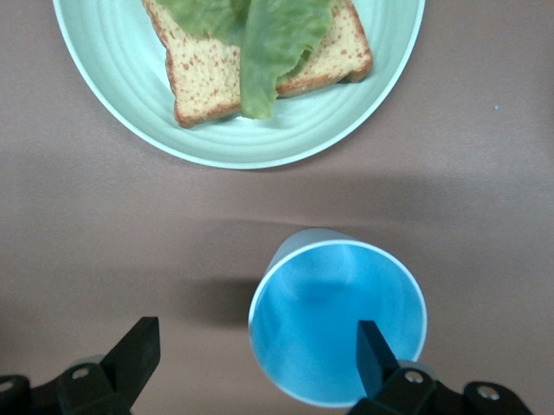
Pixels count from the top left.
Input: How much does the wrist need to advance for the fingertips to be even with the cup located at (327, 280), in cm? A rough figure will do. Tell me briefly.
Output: To be level with the cup located at (327, 280), the gripper must still advance 6cm.
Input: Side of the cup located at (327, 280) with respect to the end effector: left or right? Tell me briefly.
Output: In this image, the cup located at (327, 280) sits on the gripper's right.
